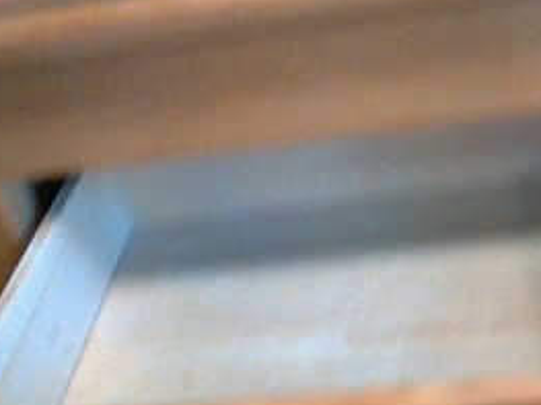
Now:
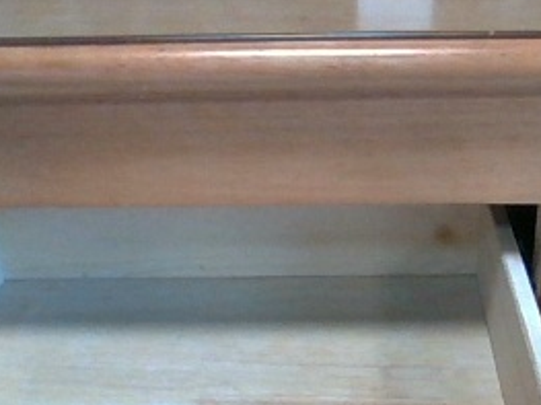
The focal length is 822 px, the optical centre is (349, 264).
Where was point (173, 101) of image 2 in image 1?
[294, 32]
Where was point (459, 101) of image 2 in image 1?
out of view
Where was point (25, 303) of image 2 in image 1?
[157, 251]
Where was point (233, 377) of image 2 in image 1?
[378, 307]
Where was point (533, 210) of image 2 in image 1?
out of view
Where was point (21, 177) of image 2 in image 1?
[146, 131]
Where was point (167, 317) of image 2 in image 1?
[300, 251]
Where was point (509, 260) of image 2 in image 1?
out of view
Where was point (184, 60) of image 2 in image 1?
out of view
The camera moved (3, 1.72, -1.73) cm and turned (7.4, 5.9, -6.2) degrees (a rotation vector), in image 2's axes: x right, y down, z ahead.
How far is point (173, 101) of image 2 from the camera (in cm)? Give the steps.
In image 1: (294, 32)
Lens distortion: small
With the camera's turn undone = (294, 32) rotated by (-7.4, -5.9, 6.2) degrees = (230, 132)
Disparity in x = 230 − 173 = 57 px
Pixels from centre = 230 − 349 = -119 px
Depth = (focal length × move right − pixels from centre × move ahead) ÷ disparity = (822 × 3 − (-119) × (-1.73)) ÷ 57 = (2466 − 205.87) ÷ 57 = 2260.13 ÷ 57 = 39.7 cm
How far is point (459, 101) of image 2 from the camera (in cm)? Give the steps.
In image 1: out of view, so can't triangulate
Depth by eye ≈ 39.2 cm
